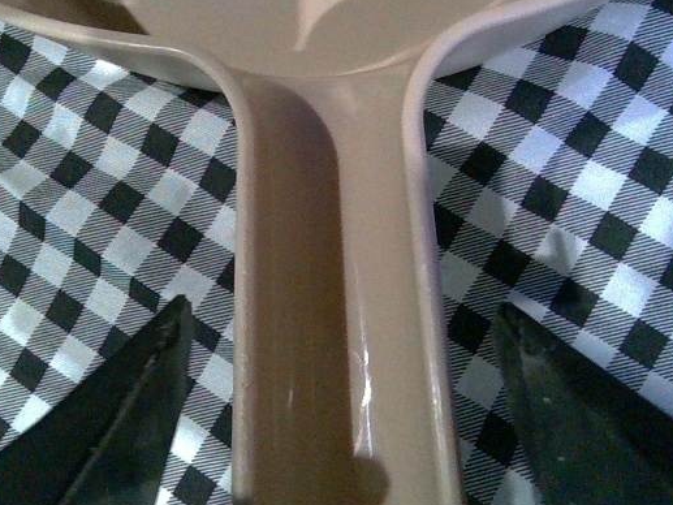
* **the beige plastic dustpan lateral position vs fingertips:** 0.2 cm to the left
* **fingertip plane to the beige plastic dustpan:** 8.9 cm
